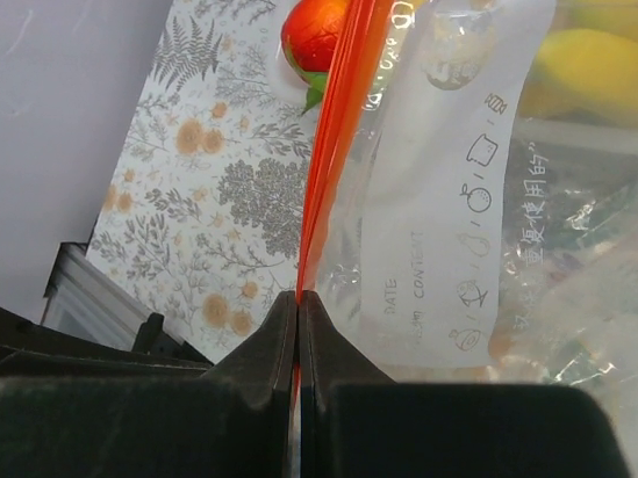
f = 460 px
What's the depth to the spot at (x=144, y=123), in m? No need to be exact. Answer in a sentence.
In camera coordinates, the spot at (x=144, y=123) has a depth of 0.61 metres.
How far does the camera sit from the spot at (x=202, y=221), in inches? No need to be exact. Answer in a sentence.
The range from the camera to the spot at (x=202, y=221) is 22 inches.
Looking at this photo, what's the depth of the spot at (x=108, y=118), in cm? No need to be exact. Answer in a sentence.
From the viewpoint of this photo, the spot at (x=108, y=118) is 64 centimetres away.
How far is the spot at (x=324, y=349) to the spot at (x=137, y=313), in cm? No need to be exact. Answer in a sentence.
The real-world distance between the spot at (x=324, y=349) and the spot at (x=137, y=313) is approximately 56 centimetres.
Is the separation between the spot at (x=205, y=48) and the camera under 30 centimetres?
no
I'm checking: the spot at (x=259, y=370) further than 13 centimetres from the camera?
no
